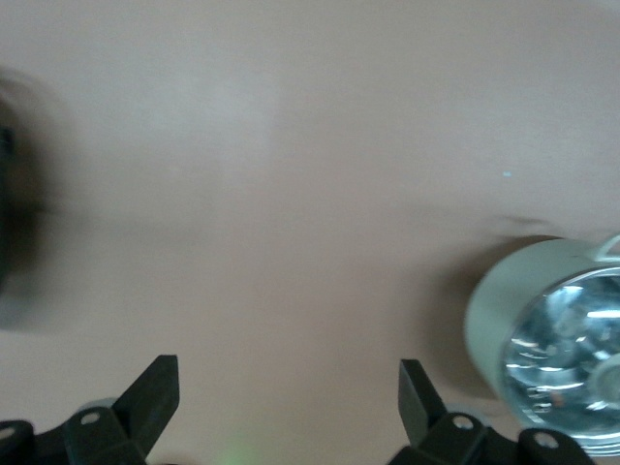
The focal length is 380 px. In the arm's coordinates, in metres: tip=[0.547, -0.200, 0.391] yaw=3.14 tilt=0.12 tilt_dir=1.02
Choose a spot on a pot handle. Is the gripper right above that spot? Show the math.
Pot handle: at (599, 254)
Going straight down, the gripper lands at: (322, 228)
Gap right in the picture ≈ 0.317 m
Gap up in the picture ≈ -0.011 m
Picture right, in the arm's axes = (cos(yaw), sin(yaw)) = (cos(3.14), sin(3.14)) = (-1.000, 0.002)
Picture up, in the arm's axes = (-sin(yaw), cos(yaw)) = (-0.002, -1.000)
Move = gap right × picture right + gap up × picture up = 0.317 × (-1.000, 0.002) + (-0.011) × (-0.002, -1.000) = (-0.317, 0.012) m
Goal = tip + move = (0.547, -0.200) + (-0.317, 0.012) = (0.230, -0.188) m
Distance to move = √((-0.317)² + 0.012²) = 0.317 m
Lined up (within 0.02 m)? 0.317 ≥ 0.02, so no
